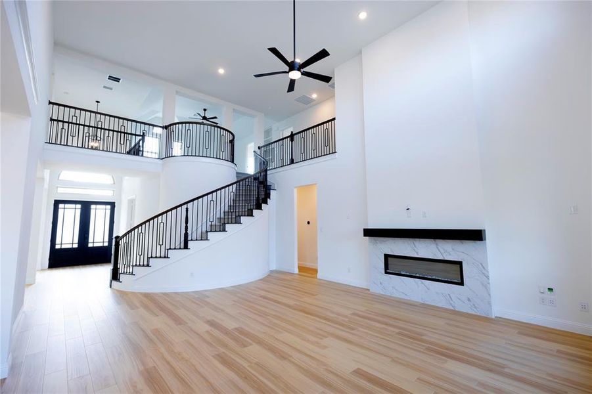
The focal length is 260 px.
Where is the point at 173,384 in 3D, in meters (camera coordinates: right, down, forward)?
(-1.09, 1.66, 2.30)

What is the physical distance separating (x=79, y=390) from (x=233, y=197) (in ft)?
19.8

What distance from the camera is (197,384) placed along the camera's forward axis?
2307 millimetres

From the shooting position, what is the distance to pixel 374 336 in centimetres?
328

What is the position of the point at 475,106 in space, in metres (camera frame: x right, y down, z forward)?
(3.00, -1.51, 4.36)

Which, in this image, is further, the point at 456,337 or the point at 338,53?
the point at 338,53

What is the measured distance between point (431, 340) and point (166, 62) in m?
8.23

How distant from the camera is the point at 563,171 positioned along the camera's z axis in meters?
3.58

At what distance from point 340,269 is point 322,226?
1163 millimetres

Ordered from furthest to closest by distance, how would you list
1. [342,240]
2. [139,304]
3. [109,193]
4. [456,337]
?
[109,193] > [342,240] > [139,304] > [456,337]

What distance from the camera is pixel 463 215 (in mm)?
4371

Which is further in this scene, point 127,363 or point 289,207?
point 289,207

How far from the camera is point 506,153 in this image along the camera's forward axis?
4.07 m

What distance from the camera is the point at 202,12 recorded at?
17.2 feet

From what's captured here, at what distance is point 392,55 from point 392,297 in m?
5.01

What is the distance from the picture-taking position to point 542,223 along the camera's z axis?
3725mm

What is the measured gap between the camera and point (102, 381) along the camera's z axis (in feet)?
7.75

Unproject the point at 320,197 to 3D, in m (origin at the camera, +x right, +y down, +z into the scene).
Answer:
(0.64, 0.03, 6.89)

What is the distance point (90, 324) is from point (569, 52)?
25.5 feet

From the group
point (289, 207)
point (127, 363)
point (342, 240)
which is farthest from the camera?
point (289, 207)

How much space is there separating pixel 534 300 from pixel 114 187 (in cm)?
1222

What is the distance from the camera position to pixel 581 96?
3490mm

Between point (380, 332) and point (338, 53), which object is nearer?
point (380, 332)
